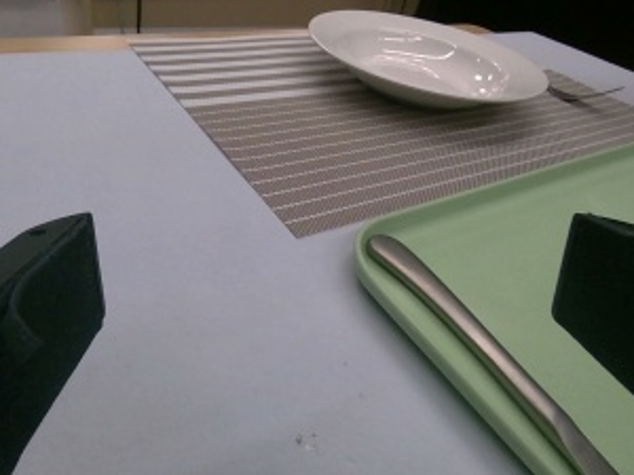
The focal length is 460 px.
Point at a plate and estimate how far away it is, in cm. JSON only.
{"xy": [425, 62], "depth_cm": 46.7}
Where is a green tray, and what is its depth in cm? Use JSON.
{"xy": [485, 235], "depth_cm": 25.7}
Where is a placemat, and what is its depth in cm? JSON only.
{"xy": [345, 155], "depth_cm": 31.1}
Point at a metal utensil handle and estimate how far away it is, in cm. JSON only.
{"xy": [389, 250], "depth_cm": 22.3}
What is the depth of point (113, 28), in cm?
146.7
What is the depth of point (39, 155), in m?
0.262
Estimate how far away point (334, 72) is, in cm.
42.8
